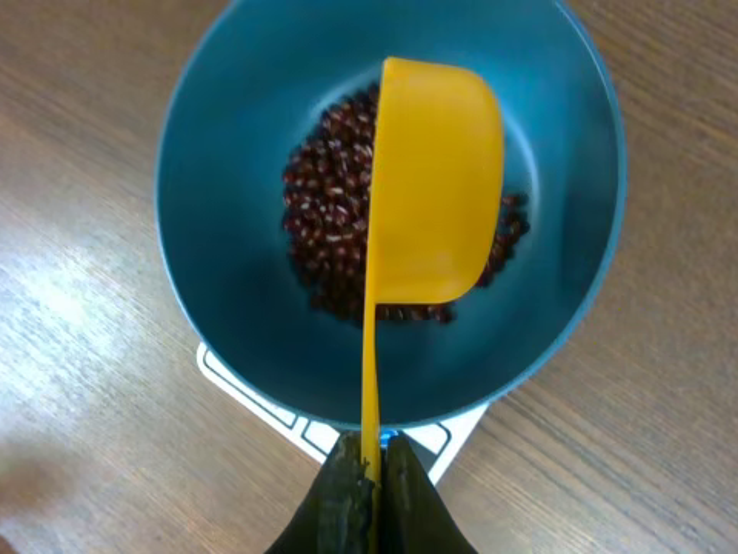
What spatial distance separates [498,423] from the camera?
0.26 meters

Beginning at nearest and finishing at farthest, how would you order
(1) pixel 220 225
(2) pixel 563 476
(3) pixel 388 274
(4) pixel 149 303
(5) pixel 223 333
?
(3) pixel 388 274
(5) pixel 223 333
(1) pixel 220 225
(2) pixel 563 476
(4) pixel 149 303

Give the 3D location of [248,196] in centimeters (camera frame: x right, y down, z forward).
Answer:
(-5.6, -3.7, 23.3)

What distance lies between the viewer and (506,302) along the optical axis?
0.21 m

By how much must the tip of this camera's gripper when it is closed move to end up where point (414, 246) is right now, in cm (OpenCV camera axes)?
(0.9, -4.2, 3.0)

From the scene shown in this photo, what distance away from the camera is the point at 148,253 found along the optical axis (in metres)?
0.32

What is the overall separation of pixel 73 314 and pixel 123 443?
0.10 meters

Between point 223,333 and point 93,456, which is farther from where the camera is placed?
point 93,456

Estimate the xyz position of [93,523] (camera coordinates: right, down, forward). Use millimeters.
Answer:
(-190, 171, 346)

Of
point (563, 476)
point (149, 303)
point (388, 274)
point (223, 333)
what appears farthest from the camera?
point (149, 303)

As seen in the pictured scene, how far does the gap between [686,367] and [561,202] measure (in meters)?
0.11

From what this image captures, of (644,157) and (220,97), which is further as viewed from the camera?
(644,157)

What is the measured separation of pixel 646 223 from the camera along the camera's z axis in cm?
23.5

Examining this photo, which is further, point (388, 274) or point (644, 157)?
point (644, 157)

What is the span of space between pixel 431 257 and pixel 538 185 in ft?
0.34

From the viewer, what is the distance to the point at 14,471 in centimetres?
36.7

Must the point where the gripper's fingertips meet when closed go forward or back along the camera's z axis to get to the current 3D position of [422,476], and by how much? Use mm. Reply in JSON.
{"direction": "back", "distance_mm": 19}

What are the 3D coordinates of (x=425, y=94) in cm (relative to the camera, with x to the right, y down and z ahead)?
(1.4, -4.5, 12.2)

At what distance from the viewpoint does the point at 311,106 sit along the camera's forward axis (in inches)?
9.31

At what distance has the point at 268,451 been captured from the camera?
301 millimetres

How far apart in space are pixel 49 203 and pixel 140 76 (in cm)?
11.1

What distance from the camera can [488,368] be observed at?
0.18 m

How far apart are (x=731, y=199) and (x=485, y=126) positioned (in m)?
0.17

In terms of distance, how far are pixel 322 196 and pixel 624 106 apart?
0.498 feet

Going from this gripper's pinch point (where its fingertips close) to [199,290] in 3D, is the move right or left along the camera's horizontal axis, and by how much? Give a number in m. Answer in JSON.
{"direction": "left", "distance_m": 0.070}

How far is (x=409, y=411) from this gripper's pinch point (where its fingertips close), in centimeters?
8.1

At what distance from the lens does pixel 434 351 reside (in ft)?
0.71
